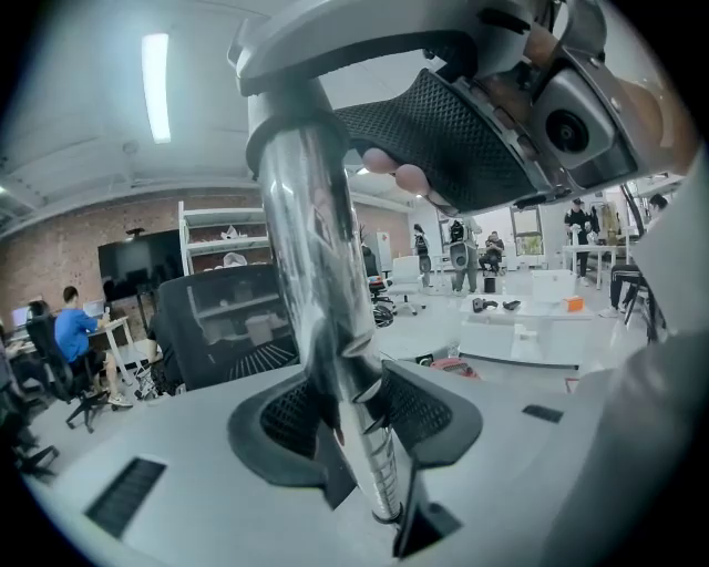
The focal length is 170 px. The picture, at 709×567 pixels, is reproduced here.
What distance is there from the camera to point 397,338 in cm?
194.5

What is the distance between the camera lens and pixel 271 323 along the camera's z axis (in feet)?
2.18

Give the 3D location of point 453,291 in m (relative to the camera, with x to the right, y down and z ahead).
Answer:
(2.364, 0.237, 3.623)

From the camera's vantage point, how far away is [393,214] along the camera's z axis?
618.3 centimetres

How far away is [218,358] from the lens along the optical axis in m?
0.47

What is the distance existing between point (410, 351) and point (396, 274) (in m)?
1.72

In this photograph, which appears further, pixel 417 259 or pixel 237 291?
pixel 417 259

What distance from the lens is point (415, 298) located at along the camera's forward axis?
3579 mm

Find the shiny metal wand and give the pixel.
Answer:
[316,256]

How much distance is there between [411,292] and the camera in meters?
2.54

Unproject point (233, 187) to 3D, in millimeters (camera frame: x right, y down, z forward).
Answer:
(-2225, -1751, 2504)

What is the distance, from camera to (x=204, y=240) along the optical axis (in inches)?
86.63

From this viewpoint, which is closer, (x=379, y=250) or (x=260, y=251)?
(x=260, y=251)

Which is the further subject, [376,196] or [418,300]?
[376,196]

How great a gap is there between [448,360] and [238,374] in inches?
35.21

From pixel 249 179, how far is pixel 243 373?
3.48m

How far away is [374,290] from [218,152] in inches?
144.32

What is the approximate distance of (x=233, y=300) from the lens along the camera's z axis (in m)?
0.59
